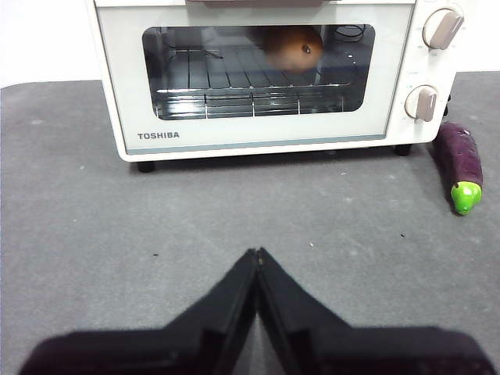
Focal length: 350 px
<question>For alignment with the oven knobs at (423,101), what lateral step should the arm take (centimetres)?</question>
<answer>right 17.7 cm</answer>
<question>If I'm looking through this camera, how far away is the oven knobs at (423,101) (centimetres)?</question>
<answer>38.1 cm</answer>
<question>Is it an upward or downward move in the gripper's image to point at the oven knobs at (423,101)?</question>
<answer>up</answer>
